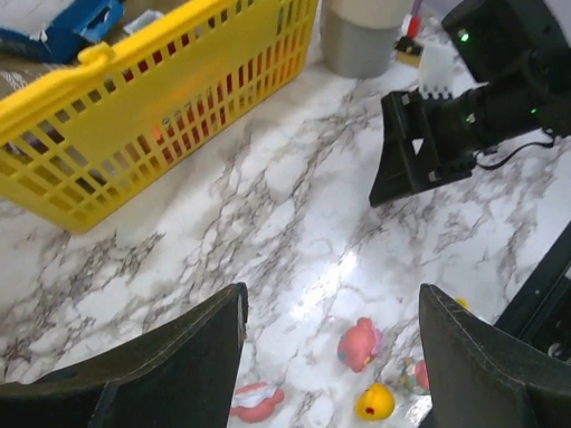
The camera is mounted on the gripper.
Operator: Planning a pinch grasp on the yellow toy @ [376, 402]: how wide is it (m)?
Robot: roughly 0.040 m
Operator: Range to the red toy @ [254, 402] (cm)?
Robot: Roughly 42.7 cm from the viewpoint.
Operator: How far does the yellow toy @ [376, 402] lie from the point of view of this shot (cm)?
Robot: About 44.6 cm from the camera.
